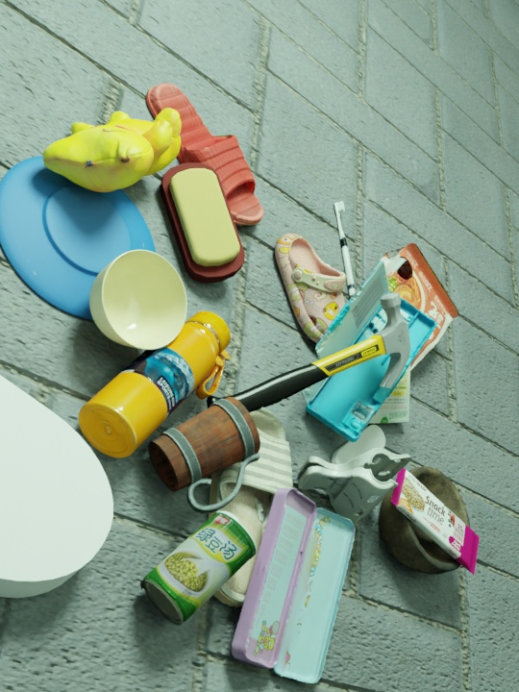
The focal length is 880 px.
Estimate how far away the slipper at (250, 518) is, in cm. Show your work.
Edge pixels: (285, 432), (215, 597)
True size parallel to the image plane ≈ 22.8 cm
Size in pixels = √((285 - 215)² + (597 - 432)²) = 179 px
Distance = focal length · true size / size in pixels = 880 · 22.8 / 179 = 112.1 cm
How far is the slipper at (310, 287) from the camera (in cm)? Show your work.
Edge pixels: (282, 235), (318, 340)
True size parallel to the image plane ≈ 17.3 cm
Size in pixels = √((318 - 282)² + (340 - 235)²) = 111 px
Distance = focal length · true size / size in pixels = 880 · 17.3 / 111 = 137.2 cm
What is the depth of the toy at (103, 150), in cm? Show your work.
Edge pixels: (44, 165), (181, 125)
True size parallel to the image plane ≈ 18.2 cm
Size in pixels = √((181 - 44)² + (165 - 125)²) = 143 px
Distance = focal length · true size / size in pixels = 880 · 18.2 / 143 = 112.0 cm
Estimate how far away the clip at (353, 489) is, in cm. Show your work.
Edge pixels: (297, 484), (395, 484)
True size parallel to the image plane ≈ 13.7 cm
Size in pixels = 395 - 297 = 98 px
Distance = focal length · true size / size in pixels = 880 · 13.7 / 98 = 123.0 cm
